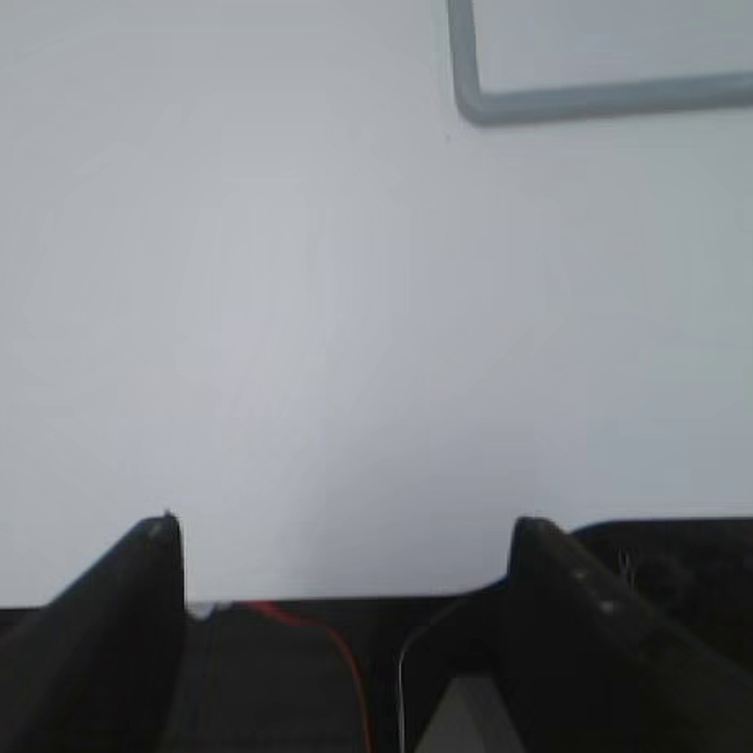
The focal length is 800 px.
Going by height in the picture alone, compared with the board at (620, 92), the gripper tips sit lower.
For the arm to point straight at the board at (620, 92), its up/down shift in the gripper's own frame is 6 centimeters up.
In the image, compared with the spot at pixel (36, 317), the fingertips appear lower.
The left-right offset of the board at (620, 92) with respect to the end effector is 10 centimeters to the right.
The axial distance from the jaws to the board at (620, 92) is 22 centimeters.
